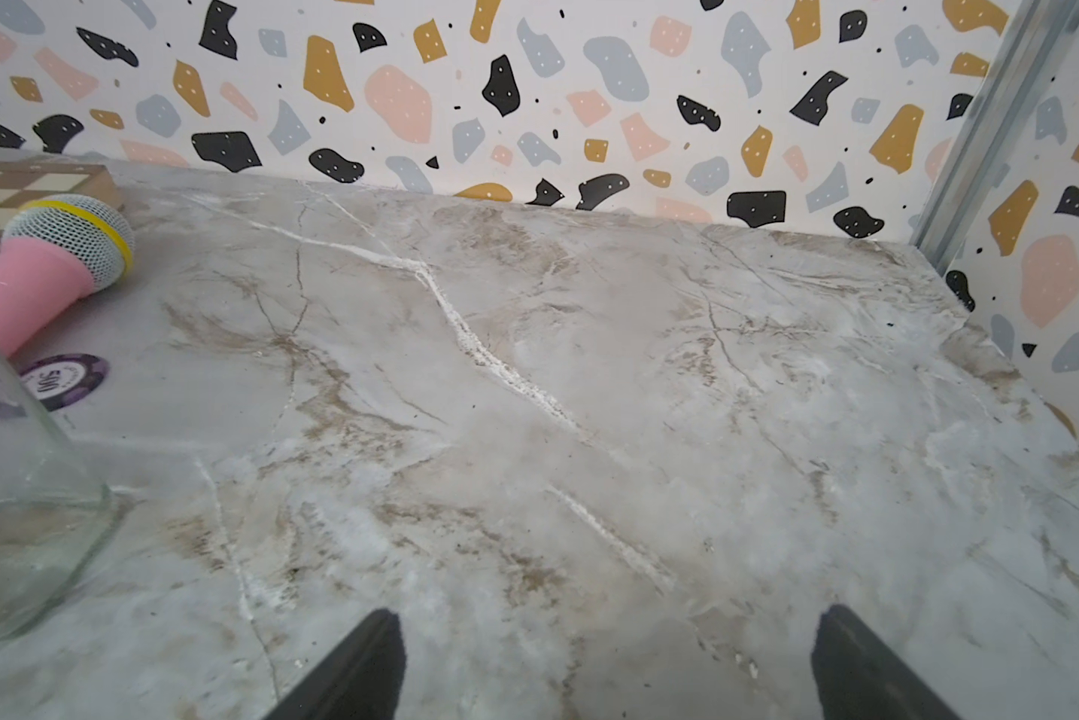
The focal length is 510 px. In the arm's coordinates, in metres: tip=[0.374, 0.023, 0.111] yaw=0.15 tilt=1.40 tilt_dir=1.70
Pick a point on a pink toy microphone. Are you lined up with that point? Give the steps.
Pink toy microphone: at (22, 280)
Where the gripper would land, going straight down: below the image
Offset right in the image: about -0.295 m
Offset up in the image: about 0.176 m
Image right, in the arm's axes = (cos(yaw), sin(yaw)) = (cos(0.15), sin(0.15)) = (0.989, 0.149)
Image up, in the arm's axes = (-sin(yaw), cos(yaw)) = (-0.149, 0.989)
Move = offset right * image right + offset up * image up = -0.295 * (0.989, 0.149) + 0.176 * (-0.149, 0.989) = (-0.318, 0.130) m
Goal = tip + move = (0.374, 0.023) + (-0.318, 0.130) = (0.056, 0.153) m
Length of the move = sqrt((-0.318)^2 + 0.130^2) = 0.344 m
Lined up (within 0.02 m)? 0.344 >= 0.02, so no
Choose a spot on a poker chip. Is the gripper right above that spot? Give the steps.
Poker chip: at (58, 377)
Where the gripper would land, going straight down: below the image
Offset right in the image: about -0.268 m
Offset up in the image: about 0.145 m
Image right, in the arm's axes = (cos(yaw), sin(yaw)) = (cos(0.15), sin(0.15)) = (0.989, 0.149)
Image up, in the arm's axes = (-sin(yaw), cos(yaw)) = (-0.149, 0.989)
Move = offset right * image right + offset up * image up = -0.268 * (0.989, 0.149) + 0.145 * (-0.149, 0.989) = (-0.287, 0.103) m
Goal = tip + move = (0.374, 0.023) + (-0.287, 0.103) = (0.087, 0.126) m
Length of the move = sqrt((-0.287)^2 + 0.103^2) = 0.305 m
Lined up (within 0.02 m)? 0.305 >= 0.02, so no
